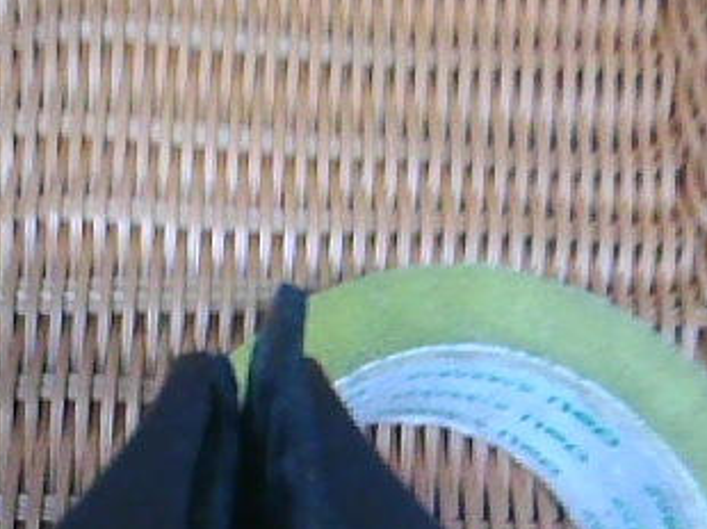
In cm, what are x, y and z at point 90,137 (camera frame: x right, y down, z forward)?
(-6.2, -3.0, 25.7)

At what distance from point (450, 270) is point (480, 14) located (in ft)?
0.35

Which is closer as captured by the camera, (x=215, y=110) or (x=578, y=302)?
(x=578, y=302)

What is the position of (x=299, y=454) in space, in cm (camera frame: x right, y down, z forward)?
(-0.5, 1.6, 9.7)

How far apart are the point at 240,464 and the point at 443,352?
8.7 centimetres

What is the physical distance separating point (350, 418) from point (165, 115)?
17.0cm

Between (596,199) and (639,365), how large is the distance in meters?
0.08

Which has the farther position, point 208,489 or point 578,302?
point 578,302

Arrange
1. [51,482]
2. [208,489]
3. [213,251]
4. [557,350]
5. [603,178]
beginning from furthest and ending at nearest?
[603,178] → [213,251] → [51,482] → [557,350] → [208,489]

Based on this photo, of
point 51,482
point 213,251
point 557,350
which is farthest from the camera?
point 213,251

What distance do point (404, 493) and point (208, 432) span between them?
0.072 ft

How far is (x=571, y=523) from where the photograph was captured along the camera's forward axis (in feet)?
0.79

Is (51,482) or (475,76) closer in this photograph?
(51,482)

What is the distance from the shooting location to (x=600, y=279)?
10.44 inches

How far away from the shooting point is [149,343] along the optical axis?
243mm

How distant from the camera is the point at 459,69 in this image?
0.28 metres

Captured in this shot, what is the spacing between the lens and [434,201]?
266mm

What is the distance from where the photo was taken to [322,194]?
262mm

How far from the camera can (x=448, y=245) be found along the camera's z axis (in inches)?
10.30

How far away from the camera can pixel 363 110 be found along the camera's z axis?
0.27 m

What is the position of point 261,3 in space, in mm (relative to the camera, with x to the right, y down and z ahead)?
(-23, -66, 277)

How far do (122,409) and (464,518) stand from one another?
0.248 feet

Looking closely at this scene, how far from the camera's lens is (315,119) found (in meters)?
0.27
